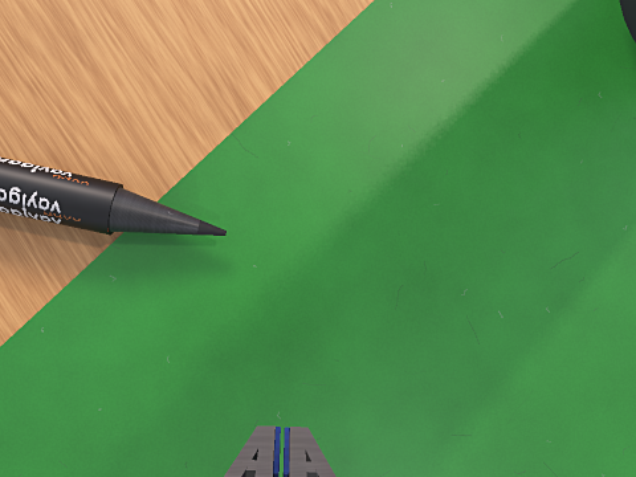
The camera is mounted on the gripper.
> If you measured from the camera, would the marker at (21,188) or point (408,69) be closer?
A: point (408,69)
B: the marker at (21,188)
B
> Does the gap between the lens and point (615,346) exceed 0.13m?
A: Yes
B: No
A
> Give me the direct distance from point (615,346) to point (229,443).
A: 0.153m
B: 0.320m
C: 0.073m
A
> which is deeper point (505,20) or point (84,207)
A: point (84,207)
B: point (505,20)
B
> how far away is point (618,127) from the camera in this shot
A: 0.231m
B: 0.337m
A
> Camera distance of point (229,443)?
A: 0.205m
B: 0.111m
A
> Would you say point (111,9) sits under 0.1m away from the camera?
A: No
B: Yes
A
